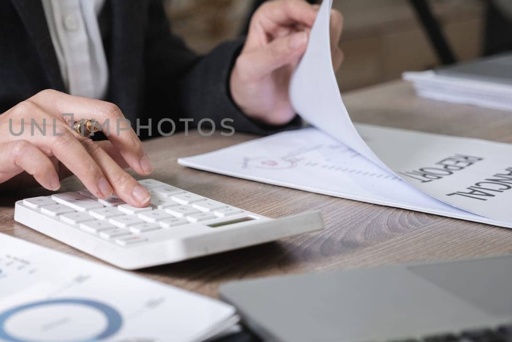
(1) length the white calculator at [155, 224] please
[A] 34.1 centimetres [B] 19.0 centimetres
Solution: B
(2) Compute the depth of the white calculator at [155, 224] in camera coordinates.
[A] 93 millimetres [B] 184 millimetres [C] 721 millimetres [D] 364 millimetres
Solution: C
